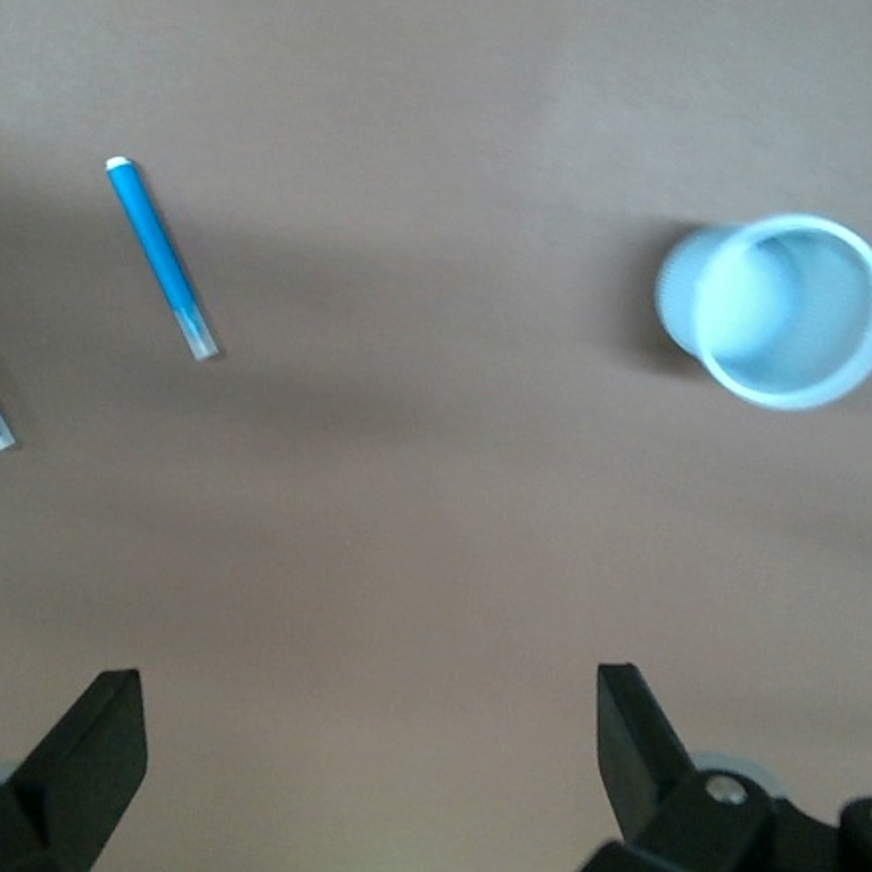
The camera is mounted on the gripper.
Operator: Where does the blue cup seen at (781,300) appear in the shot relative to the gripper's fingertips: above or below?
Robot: Above.
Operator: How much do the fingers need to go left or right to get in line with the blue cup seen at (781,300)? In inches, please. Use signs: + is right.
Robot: 8.5
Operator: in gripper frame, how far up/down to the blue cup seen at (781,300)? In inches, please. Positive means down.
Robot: -3.3
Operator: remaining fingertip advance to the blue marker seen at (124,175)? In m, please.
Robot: 0.311
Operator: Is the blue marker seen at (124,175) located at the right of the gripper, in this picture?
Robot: No.
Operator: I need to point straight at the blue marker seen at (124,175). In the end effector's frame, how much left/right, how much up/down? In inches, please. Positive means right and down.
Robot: -6.4, -6.2
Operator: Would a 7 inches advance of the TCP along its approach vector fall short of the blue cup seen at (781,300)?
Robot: Yes.
